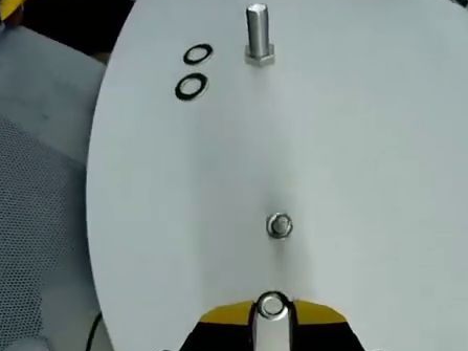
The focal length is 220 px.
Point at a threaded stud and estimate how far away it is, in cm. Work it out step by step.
Pixel: (280, 226)
Edges: (266, 225), (292, 225)
Apparent size = 292 - 266 = 26 px
True size: about 2.1 cm
Distance = focal length * true size / apparent size = 220 * 2.1 / 26 = 17.8 cm
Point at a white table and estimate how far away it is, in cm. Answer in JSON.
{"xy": [419, 162], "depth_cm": 18.1}
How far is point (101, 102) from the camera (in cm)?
20.6
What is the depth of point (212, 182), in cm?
18.4
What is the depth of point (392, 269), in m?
0.17
